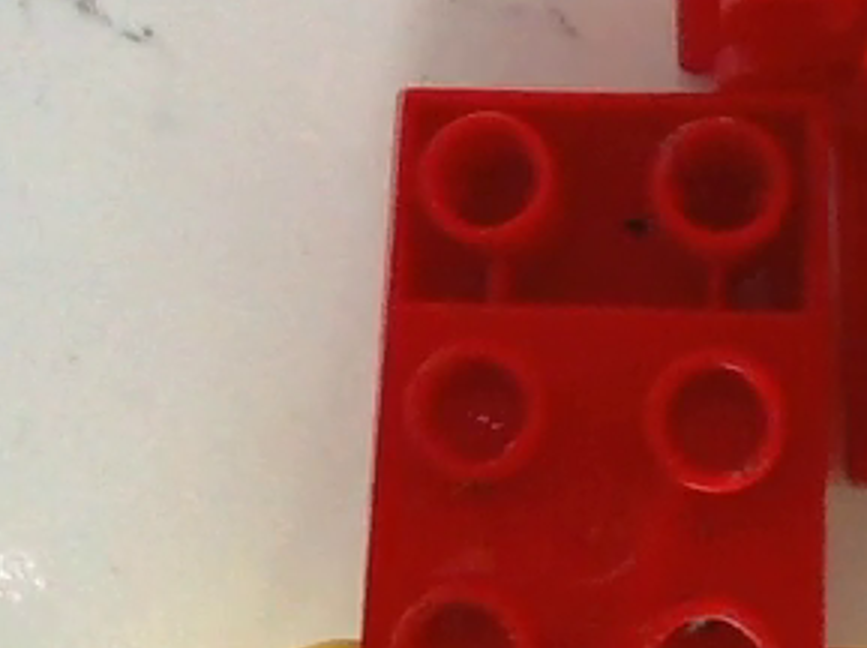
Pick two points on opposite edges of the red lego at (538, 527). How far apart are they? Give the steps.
Actual size ≈ 3.0 cm
Opposite edges: (374, 520), (823, 540)
Size in the image = √((823 - 374)² + (540 - 520)²) = 449 px
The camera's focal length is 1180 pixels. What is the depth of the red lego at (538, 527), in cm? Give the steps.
Distance = focal length × actual size / size in the image = 1180 × 3.0 / 449 = 7.9 cm
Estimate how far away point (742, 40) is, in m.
0.09
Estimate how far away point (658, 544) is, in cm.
7.9
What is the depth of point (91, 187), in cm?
10.8
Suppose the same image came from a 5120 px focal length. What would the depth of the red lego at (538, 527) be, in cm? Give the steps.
Distance = focal length × actual size / size in the image = 5120 × 3.0 / 449 = 34.2 cm
